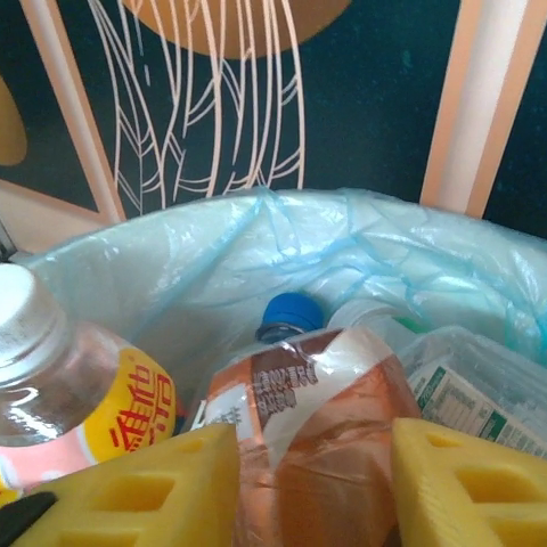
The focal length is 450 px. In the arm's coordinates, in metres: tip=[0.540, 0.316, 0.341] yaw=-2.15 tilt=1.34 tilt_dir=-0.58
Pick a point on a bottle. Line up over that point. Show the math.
Bottle: pixel (65, 399)
Spot straight below the gripper: (313, 461)
Error right in the picture: about -0.073 m
Error up in the picture: about 0.029 m
Picture right, in the arm's axes = (cos(yaw), sin(yaw)) = (cos(-2.15), sin(-2.15)) = (-0.547, -0.837)
Picture up, in the arm's axes = (-sin(yaw), cos(yaw)) = (0.837, -0.547)
Move = error right * picture right + error up * picture up = -0.073 * (-0.547, -0.837) + 0.029 * (0.837, -0.547) = (0.064, 0.045) m
New position = tip + move = (0.540, 0.316) + (0.064, 0.045) = (0.604, 0.361) m
Distance to move = sqrt(0.064^2 + 0.045^2) = 0.078 m
Lined up before the move (within 0.02 m)? 0.078 >= 0.02, so no
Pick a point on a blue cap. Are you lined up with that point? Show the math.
Blue cap: pixel (290, 308)
Spot straight below the gripper: (313, 461)
Error right in the picture: about -0.008 m
Error up in the picture: about 0.108 m
Picture right, in the arm's axes = (cos(yaw), sin(yaw)) = (cos(-2.15), sin(-2.15)) = (-0.547, -0.837)
Picture up, in the arm's axes = (-sin(yaw), cos(yaw)) = (0.837, -0.547)
Move = error right * picture right + error up * picture up = -0.008 * (-0.547, -0.837) + 0.108 * (0.837, -0.547) = (0.095, -0.052) m
New position = tip + move = (0.540, 0.316) + (0.095, -0.052) = (0.635, 0.264) m
Distance to move = sqrt(0.095^2 + (-0.052)^2) = 0.108 m
Lined up (within 0.02 m)? 0.108 >= 0.02, so no
